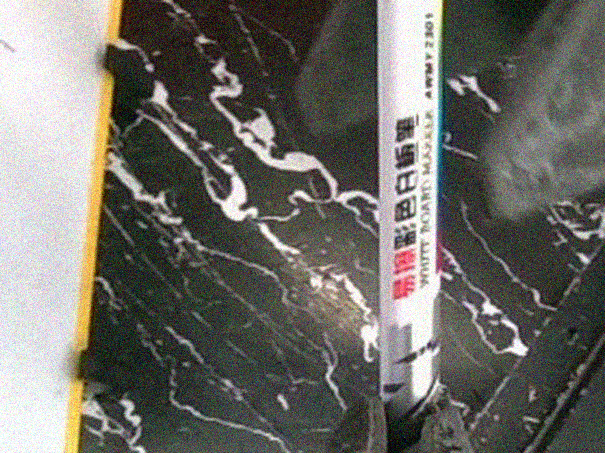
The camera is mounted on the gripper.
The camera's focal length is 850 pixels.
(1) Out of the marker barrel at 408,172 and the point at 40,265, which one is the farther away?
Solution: The point at 40,265 is the farther one.
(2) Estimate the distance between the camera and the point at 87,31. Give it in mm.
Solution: Depth: 427 mm.
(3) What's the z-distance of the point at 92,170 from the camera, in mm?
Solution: Roughly 411 mm from the viewpoint.
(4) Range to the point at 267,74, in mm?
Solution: Depth: 500 mm.
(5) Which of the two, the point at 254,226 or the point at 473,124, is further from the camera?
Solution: It would be the point at 473,124.
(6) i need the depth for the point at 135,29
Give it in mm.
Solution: Maybe 483 mm.
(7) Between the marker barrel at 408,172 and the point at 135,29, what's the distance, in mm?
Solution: The distance is about 376 mm.
